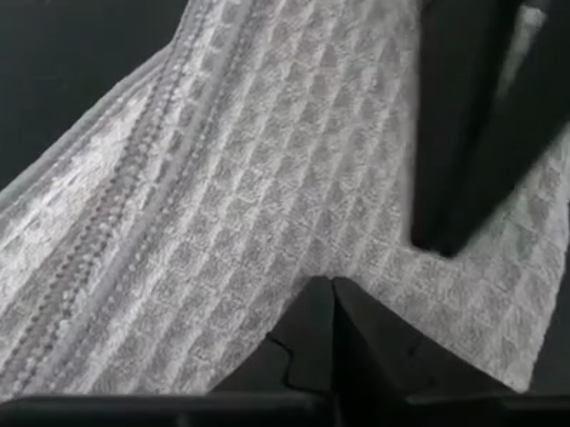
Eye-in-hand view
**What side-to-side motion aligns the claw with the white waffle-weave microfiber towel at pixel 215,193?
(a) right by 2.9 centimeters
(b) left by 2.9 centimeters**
(b)

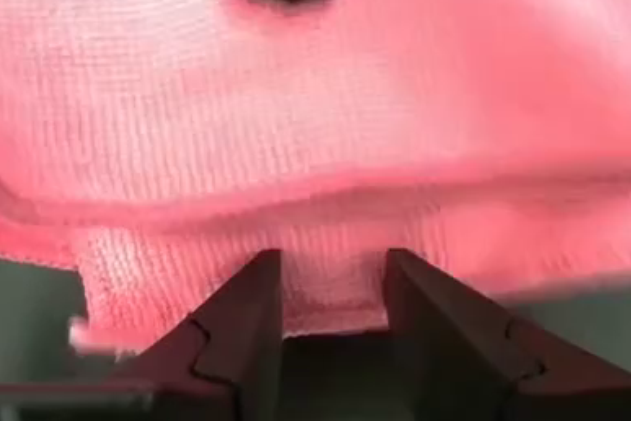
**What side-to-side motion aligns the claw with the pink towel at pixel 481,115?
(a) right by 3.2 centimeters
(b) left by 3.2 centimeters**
(a)

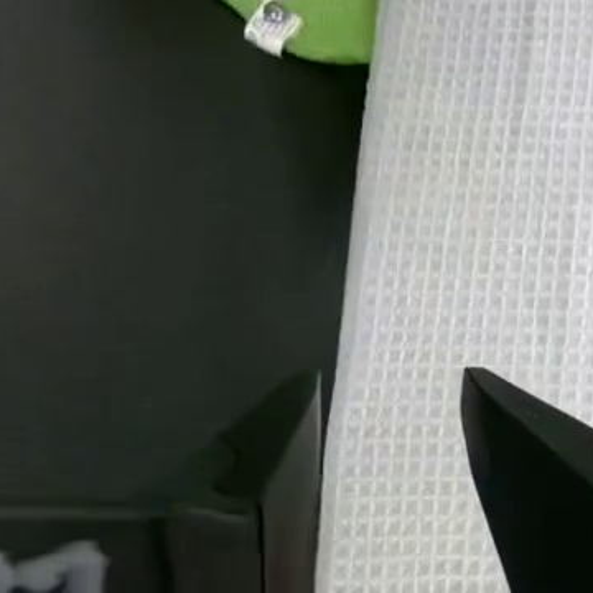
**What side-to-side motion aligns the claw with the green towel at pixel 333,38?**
Left by 1.3 centimeters.

